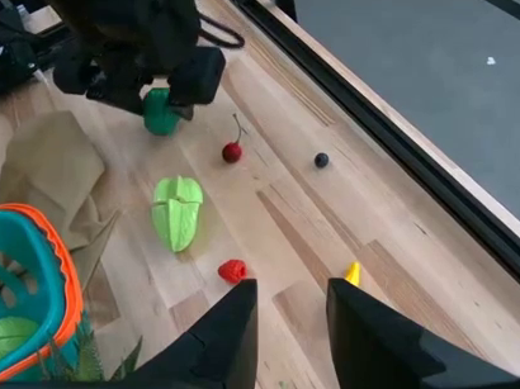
<question>how far ahead along the gripper direction is the pepper
[centimetres]</question>
<answer>40 centimetres.</answer>
<question>What lateral and vertical jog brings the TCP onto the line toward the pepper? [centimetres]</question>
<answer>Left 13 centimetres and up 1 centimetre.</answer>
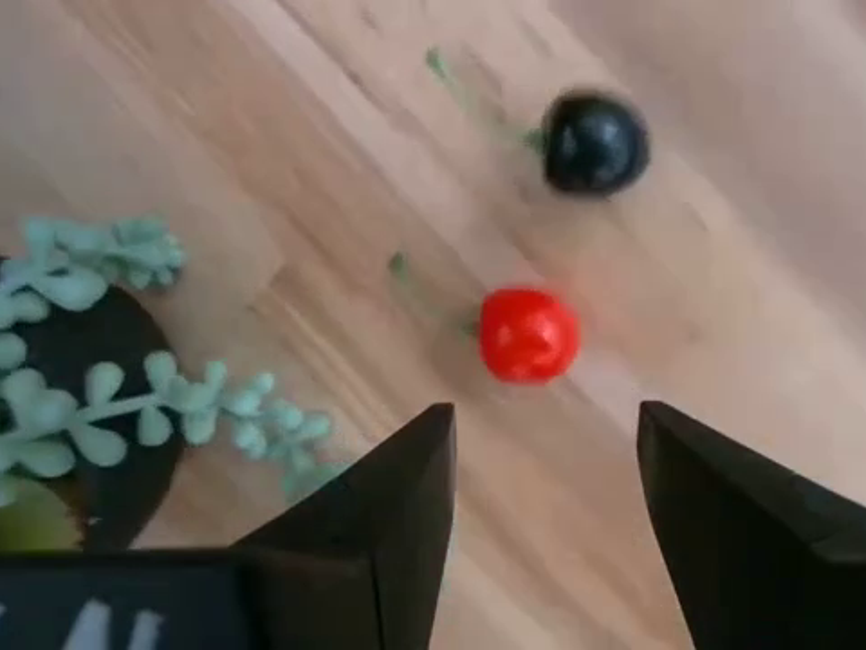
<question>how far ahead along the gripper direction is the spiky potted plant
[centimetres]</question>
<answer>1 centimetre.</answer>
<question>What lateral and vertical jog brings the TCP onto the line toward the spiky potted plant? [centimetres]</question>
<answer>Left 11 centimetres and up 0 centimetres.</answer>
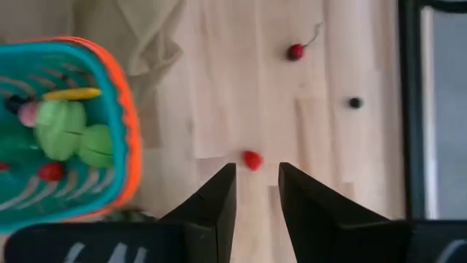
<question>how far ahead along the gripper direction is the stemmed cherry near (296, 50)
[centimetres]</question>
<answer>21 centimetres.</answer>
<question>What lateral and vertical jog brings the TCP onto the line toward the stemmed cherry near (296, 50)? [centimetres]</question>
<answer>Right 6 centimetres and up 5 centimetres.</answer>
